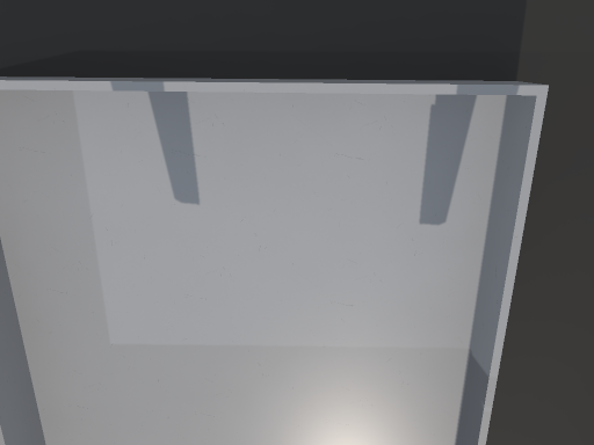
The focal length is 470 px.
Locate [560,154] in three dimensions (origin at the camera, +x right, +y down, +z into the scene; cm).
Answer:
(8.5, -2.2, 15.1)

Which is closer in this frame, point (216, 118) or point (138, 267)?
point (216, 118)

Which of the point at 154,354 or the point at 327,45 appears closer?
the point at 327,45

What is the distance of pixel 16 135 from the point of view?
161mm

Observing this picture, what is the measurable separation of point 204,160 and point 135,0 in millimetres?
54

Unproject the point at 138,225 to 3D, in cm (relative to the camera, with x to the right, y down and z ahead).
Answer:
(-5.7, 0.1, 16.9)

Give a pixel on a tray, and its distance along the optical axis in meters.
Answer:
(258, 257), 0.169 meters

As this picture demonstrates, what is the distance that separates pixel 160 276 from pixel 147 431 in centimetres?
7.5

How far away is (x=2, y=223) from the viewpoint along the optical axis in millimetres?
173

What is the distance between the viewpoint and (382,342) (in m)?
0.176

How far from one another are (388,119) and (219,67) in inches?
2.23

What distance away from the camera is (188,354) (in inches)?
7.30

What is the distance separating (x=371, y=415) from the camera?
0.617 ft

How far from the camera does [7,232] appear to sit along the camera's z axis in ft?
0.571

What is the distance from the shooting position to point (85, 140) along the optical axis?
0.160m

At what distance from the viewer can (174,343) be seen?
0.605 ft

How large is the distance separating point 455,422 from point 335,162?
115mm
